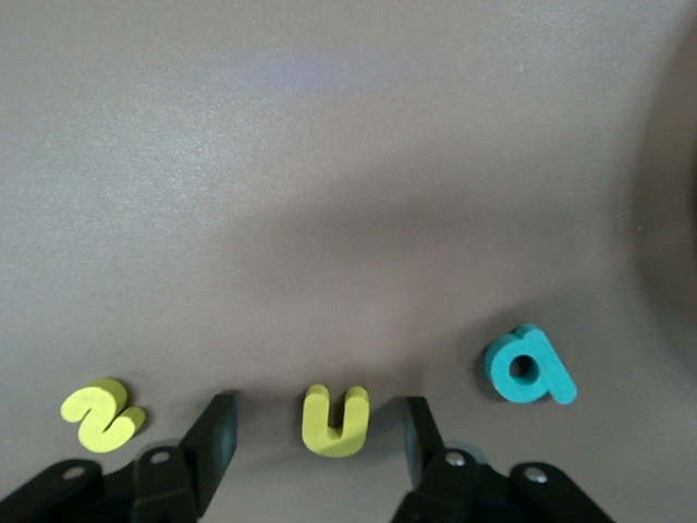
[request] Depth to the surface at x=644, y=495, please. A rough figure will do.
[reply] Roughly 16 cm.
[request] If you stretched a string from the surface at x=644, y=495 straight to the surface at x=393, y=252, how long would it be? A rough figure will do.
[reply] Roughly 14 cm.
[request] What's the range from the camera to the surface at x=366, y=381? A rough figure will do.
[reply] Roughly 15 cm.
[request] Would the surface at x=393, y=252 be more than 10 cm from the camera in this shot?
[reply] Yes.
